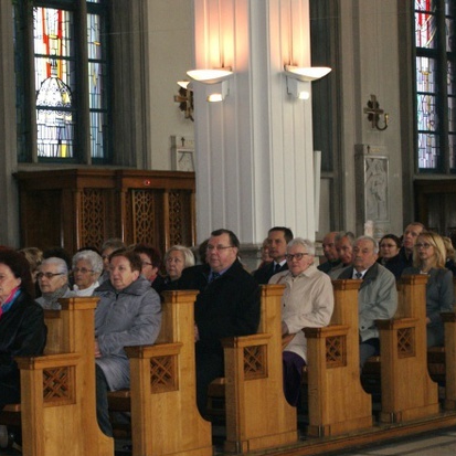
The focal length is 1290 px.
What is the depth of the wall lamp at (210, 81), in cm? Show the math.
Edge pixels: (186, 74), (233, 74)
Physical span ≈ 37.9 cm
Apparent span = 233 - 186 = 47 px
Depth = focal length × physical span / apparent span = 1290 × 37.9 / 47 = 1040.2 cm
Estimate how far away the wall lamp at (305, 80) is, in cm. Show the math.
Edge pixels: (283, 70), (332, 70)
Physical span ≈ 39.4 cm
Apparent span = 332 - 283 = 49 px
Depth = focal length × physical span / apparent span = 1290 × 39.4 / 49 = 1037.3 cm
